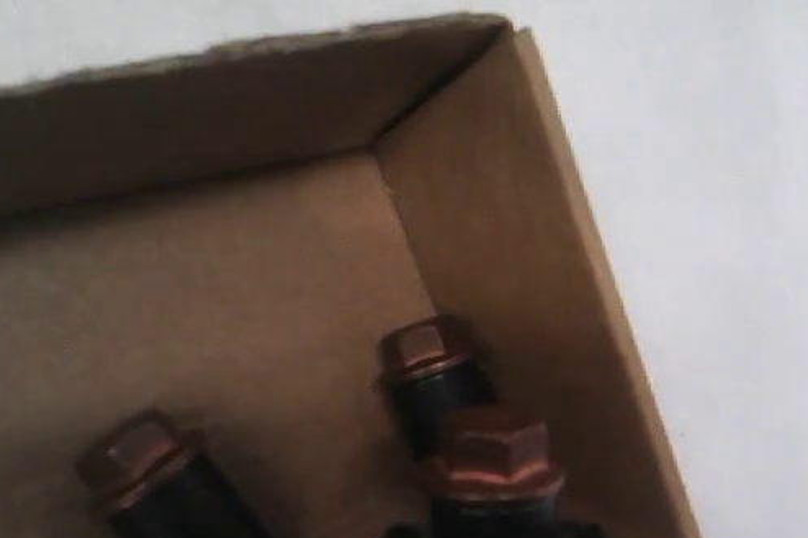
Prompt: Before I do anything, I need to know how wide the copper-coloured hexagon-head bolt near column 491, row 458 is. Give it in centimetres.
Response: 1.5

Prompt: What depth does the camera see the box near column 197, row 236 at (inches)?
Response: 5.8

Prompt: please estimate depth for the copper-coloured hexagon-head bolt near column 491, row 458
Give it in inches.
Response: 4.1

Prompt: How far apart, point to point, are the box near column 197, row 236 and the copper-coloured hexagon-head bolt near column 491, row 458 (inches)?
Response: 3.0

